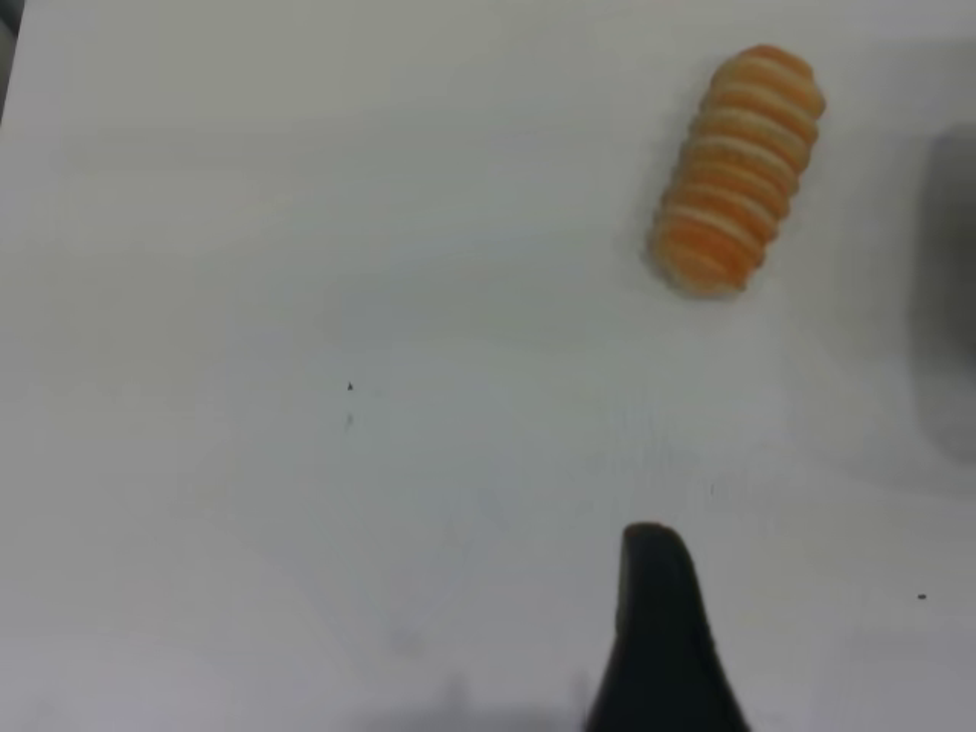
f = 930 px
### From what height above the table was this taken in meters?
0.464 m

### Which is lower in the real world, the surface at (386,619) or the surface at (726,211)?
the surface at (386,619)

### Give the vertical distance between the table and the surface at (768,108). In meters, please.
0.038 m

